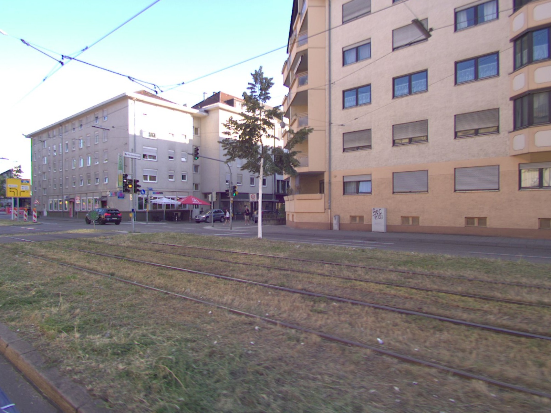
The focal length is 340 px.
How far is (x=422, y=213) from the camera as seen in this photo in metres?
19.9

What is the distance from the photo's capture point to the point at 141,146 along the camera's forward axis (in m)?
41.5

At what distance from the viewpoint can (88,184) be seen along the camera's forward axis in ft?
153

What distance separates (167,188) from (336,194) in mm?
28016

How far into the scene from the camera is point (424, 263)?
8.23 meters

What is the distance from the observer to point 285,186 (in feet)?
88.6

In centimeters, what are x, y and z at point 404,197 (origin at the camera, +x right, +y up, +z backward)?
(747, 50, -2054)

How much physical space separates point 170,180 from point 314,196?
26753mm

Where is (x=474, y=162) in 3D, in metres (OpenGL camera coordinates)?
(10.12, 2.21, -18.34)

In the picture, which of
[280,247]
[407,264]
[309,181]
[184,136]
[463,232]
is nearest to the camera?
[407,264]

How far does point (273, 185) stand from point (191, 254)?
158ft

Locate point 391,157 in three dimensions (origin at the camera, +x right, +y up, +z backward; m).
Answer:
(6.89, 2.83, -20.98)

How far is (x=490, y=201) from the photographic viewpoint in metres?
17.9

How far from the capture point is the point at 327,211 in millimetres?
23679

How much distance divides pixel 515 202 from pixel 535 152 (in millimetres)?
2415

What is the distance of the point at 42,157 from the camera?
190ft

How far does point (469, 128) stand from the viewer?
20837 millimetres

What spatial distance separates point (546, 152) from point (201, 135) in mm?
41654

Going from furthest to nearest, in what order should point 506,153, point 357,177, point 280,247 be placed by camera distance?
point 357,177 > point 506,153 > point 280,247

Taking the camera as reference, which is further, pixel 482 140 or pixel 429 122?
pixel 429 122

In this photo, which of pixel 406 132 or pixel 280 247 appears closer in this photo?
pixel 280 247

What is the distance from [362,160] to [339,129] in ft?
8.52

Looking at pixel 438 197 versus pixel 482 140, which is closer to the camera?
pixel 482 140
